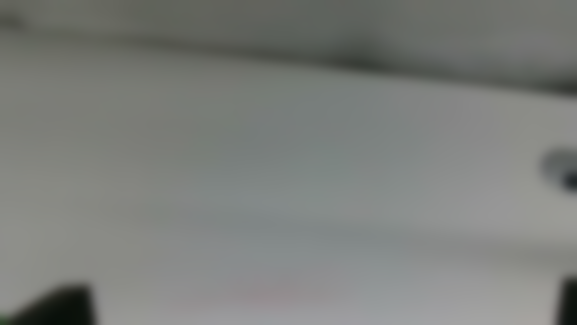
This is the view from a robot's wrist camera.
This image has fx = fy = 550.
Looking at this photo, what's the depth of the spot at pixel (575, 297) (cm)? 10.8 cm
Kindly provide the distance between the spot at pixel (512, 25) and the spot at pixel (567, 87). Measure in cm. 12.7 cm
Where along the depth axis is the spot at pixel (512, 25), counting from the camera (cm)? 56.1 cm
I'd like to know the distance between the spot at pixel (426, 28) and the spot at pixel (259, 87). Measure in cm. 18.4 cm
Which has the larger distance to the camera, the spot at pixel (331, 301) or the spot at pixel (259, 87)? The spot at pixel (259, 87)
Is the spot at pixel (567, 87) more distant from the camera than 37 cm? Yep
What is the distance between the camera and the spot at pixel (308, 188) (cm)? 51.9 cm
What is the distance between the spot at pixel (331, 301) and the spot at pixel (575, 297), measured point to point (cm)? 35.7 cm
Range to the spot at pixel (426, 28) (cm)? 56.9 cm
